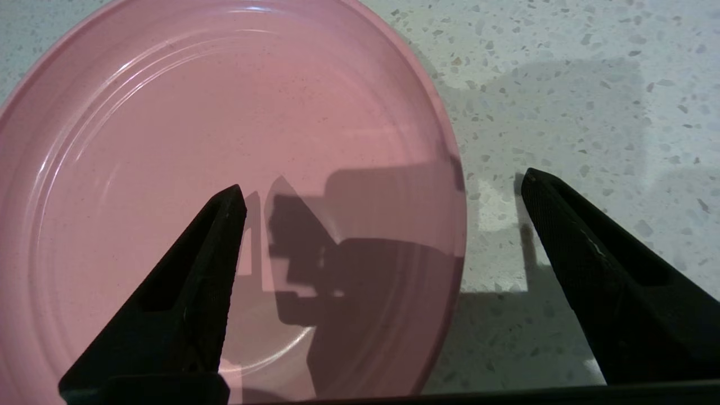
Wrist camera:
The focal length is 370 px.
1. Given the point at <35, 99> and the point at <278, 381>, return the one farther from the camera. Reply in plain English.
Comparing the point at <278, 381> and the point at <35, 99>, the more distant object is the point at <35, 99>.
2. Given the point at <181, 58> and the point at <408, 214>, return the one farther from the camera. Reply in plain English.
Comparing the point at <408, 214> and the point at <181, 58>, the more distant object is the point at <181, 58>.
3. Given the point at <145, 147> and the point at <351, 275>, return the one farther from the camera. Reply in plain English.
Comparing the point at <351, 275> and the point at <145, 147>, the more distant object is the point at <145, 147>.
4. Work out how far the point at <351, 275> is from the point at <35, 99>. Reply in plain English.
Measured point to point, the point at <351, 275> and the point at <35, 99> are 16.4 cm apart.
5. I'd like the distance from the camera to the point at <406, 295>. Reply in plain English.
In camera coordinates, the point at <406, 295> has a depth of 12.9 cm.
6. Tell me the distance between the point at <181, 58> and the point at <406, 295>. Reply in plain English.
The 3D distance between the point at <181, 58> and the point at <406, 295> comes to 15.1 cm.
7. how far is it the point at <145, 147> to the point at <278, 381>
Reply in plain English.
The point at <278, 381> lies at a distance from the point at <145, 147> of about 11.9 cm.
